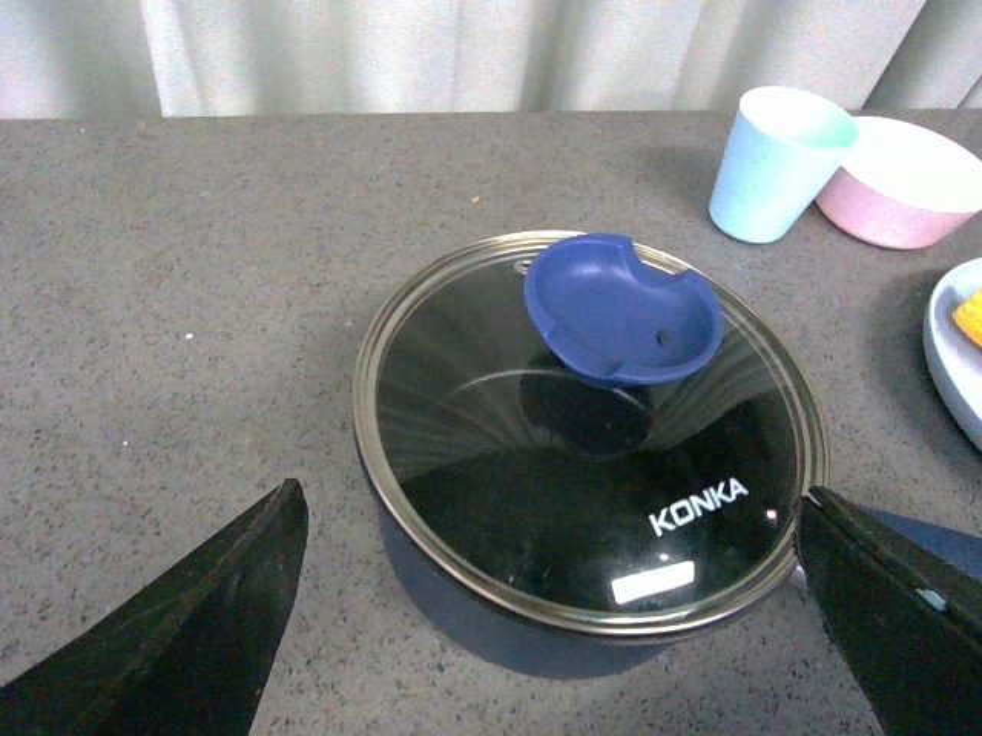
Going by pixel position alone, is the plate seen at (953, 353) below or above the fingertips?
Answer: above
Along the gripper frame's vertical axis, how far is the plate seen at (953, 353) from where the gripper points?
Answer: 10.1 cm down
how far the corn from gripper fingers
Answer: 39.2 cm
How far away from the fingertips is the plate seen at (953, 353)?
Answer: 38.0 cm
